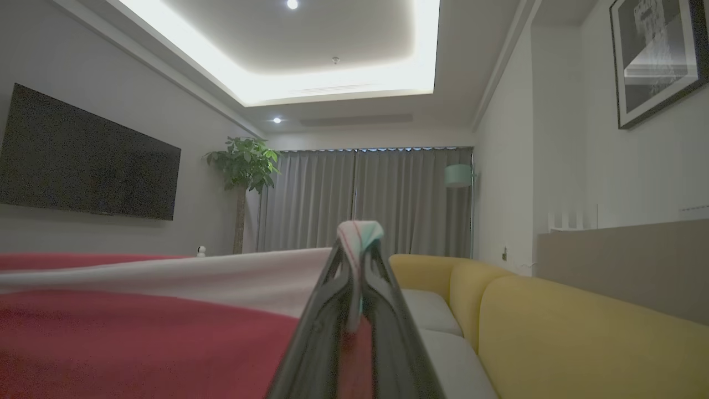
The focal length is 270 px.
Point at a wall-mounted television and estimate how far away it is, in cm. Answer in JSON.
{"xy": [83, 160], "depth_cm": 185.4}
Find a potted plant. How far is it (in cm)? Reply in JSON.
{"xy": [243, 163], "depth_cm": 316.5}
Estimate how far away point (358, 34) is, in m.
2.316
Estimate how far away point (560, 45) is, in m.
1.566
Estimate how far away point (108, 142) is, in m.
2.017
